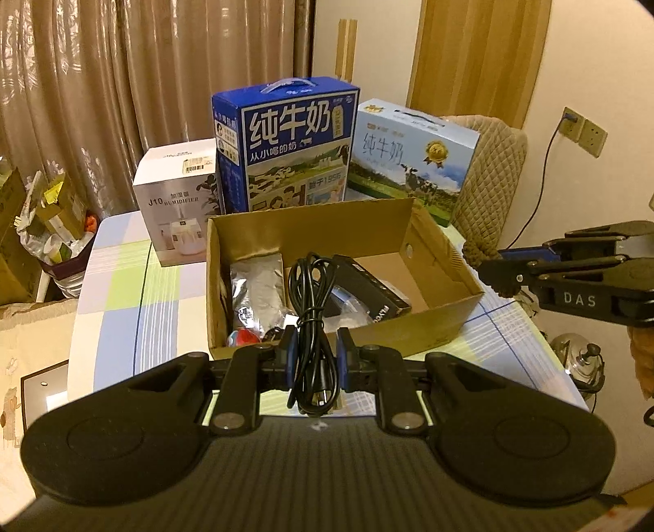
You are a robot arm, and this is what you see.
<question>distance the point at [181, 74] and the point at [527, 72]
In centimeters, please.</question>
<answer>133.1 cm</answer>
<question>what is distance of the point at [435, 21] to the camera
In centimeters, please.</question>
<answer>50.1 cm</answer>
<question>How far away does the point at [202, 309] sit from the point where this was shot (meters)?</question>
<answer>0.458 m</answer>
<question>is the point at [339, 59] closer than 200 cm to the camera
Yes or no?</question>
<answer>Yes</answer>
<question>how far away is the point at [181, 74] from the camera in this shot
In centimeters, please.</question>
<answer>105.6 cm</answer>
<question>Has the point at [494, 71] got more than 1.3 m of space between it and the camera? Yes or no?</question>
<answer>No</answer>
